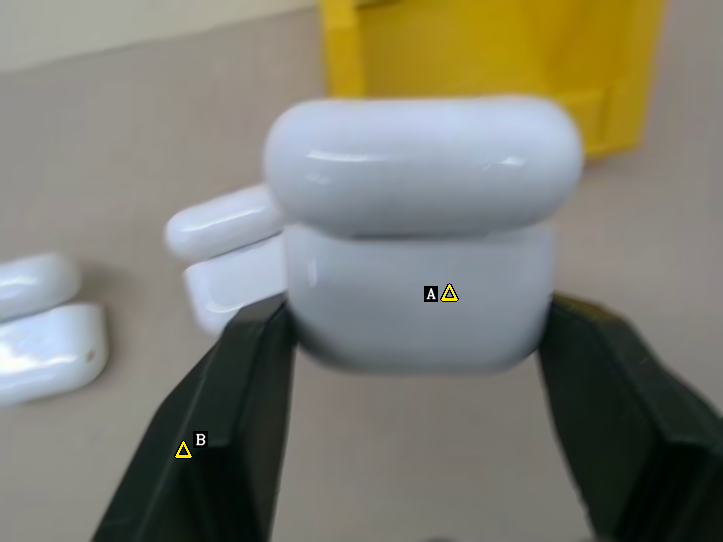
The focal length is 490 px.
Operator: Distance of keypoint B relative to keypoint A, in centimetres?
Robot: 4.7 centimeters.
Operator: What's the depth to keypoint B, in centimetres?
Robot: 6.0 centimeters.
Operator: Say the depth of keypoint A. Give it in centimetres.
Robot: 8.2 centimeters.
